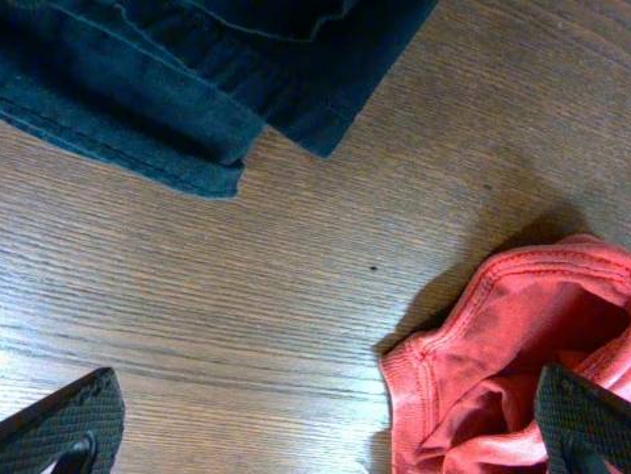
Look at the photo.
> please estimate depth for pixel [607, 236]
6.9 inches
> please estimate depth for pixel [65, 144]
4.1 inches
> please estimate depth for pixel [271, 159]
5.7 inches
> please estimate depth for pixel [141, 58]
3.9 inches
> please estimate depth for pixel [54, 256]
5.9 inches
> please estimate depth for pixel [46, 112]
3.9 inches
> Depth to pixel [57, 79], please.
3.9 inches
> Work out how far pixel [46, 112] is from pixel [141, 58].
1.0 inches
